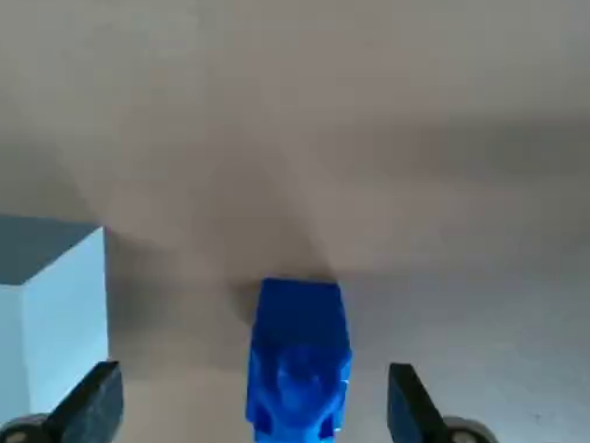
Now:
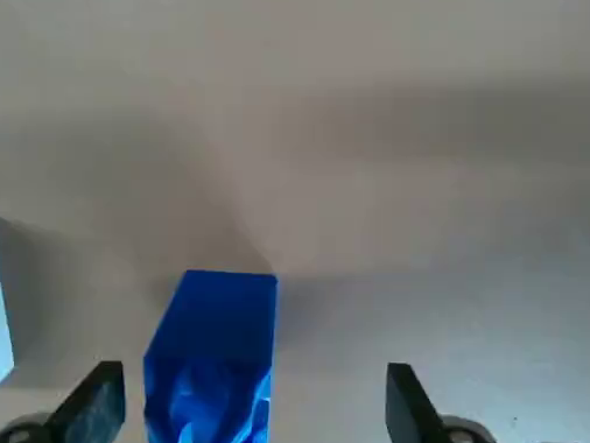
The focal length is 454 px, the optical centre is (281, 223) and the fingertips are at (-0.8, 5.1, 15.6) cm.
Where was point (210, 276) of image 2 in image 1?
[285, 284]
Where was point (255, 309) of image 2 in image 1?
[328, 309]
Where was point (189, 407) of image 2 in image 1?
[289, 382]
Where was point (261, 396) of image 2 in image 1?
[342, 378]
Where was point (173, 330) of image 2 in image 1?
[268, 323]
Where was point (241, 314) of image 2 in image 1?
[320, 310]
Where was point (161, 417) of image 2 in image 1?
[269, 389]
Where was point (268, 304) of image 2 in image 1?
[340, 303]
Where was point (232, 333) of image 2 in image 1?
[318, 324]
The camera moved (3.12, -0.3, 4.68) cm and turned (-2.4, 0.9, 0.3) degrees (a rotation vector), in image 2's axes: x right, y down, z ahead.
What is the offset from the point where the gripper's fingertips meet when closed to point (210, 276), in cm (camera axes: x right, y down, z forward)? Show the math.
Match in image 1: (285, 284)
Lens distortion: small
Corrected for the turn = (285, 284) rotated by (2.4, -0.9, -0.3) degrees = (278, 265)
Shift in x = 278 - 210 = 68 px
Pixels from centre = 278 - 281 = -3 px
Depth = (focal length × move right - pixels from centre × move ahead) / shift = (454 × 3.12 - (-3) × 4.68) / 68 = (1416.48 - (-14.04)) / 68 = 1430.52 / 68 = 21.0 cm
Right of the camera = (x - centre x) × depth / focal length = (210 - 281) × 21.0 / 454 = -3.3 cm
Down from the camera = (y - centre y) × depth / focal length = (276 - 223) × 21.0 / 454 = 2.5 cm
From the fingertips = (right, down, depth) - fingertips = (-3.3, 2.5, 21.0) - (-0.8, 5.1, 15.6) = (-2.5, -2.6, 5.4) cm
Between the fingers? no
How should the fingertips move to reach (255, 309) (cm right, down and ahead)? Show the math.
Match in image 1: (328, 309)
Lens distortion: small
Corrected for the turn = (328, 309) rotated by (2.4, -0.9, -0.3) degrees = (321, 289)
Shift in x = 321 - 255 = 66 px
Pixels from centre = 321 - 281 = 40 px
Depth = (focal length × move right - pixels from centre × move ahead) / shift = (454 × 3.12 - 40 × 4.68) / 66 = (1416.48 - 187.2) / 66 = 1229.28 / 66 = 18.6 cm
Right of the camera = (x - centre x) × depth / focal length = (255 - 281) × 18.6 / 454 = -1.1 cm
Down from the camera = (y - centre y) × depth / focal length = (309 - 223) × 18.6 / 454 = 3.5 cm
From the fingertips = (right, down, depth) - fingertips = (-1.1, 3.5, 18.6) - (-0.8, 5.1, 15.6) = (-0.3, -1.6, 3.0) cm
Between the fingers? no
